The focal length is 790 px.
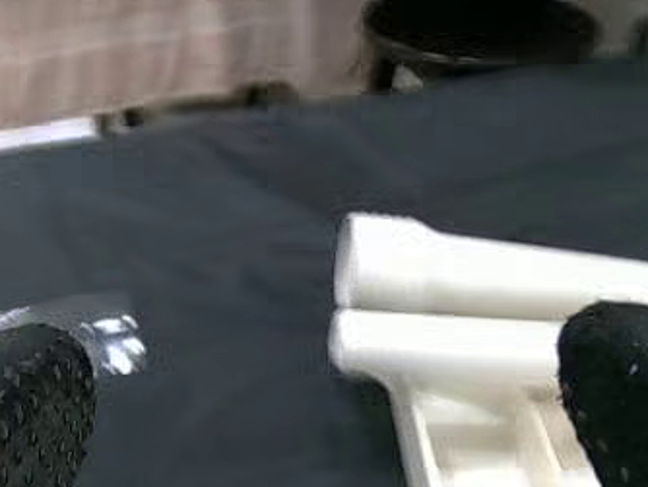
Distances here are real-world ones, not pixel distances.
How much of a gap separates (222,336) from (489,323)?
0.128 metres

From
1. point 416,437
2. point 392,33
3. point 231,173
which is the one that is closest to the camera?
point 416,437

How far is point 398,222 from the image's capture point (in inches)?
13.88

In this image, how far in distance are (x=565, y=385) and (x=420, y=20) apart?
2.426 feet

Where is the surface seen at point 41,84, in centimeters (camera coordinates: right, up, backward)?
(-31.5, 17.7, -86.0)

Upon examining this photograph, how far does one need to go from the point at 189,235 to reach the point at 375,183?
0.416 feet

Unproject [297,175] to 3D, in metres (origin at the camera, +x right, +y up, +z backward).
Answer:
(-0.017, 0.043, -0.504)

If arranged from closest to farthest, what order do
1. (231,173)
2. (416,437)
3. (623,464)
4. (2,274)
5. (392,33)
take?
(623,464) → (416,437) → (2,274) → (231,173) → (392,33)

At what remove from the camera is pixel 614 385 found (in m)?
0.090

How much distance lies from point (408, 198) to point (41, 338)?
40.2 centimetres

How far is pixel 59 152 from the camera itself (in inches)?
20.32

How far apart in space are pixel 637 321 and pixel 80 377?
0.221 ft

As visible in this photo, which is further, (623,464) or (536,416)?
(536,416)

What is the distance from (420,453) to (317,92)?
71.3 centimetres

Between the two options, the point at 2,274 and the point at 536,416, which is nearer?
the point at 536,416

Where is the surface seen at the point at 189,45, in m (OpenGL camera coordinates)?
(-0.155, 0.227, -0.900)

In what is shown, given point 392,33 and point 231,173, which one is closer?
point 231,173

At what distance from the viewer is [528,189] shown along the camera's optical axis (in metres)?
0.487

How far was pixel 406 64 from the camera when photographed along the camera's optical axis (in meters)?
0.779

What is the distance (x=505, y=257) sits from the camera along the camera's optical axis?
346mm

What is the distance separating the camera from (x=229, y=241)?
1.438ft

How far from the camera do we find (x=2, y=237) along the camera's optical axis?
1.411ft

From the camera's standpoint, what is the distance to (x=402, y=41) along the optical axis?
0.771 metres
